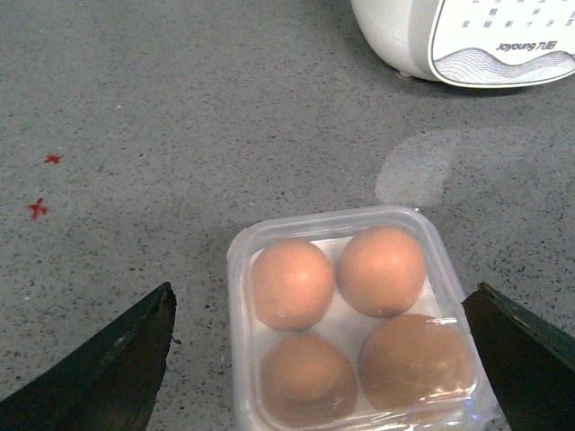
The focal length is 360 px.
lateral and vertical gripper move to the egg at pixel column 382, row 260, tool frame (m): right 0.033 / down 0.024
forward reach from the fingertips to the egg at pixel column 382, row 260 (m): 0.050
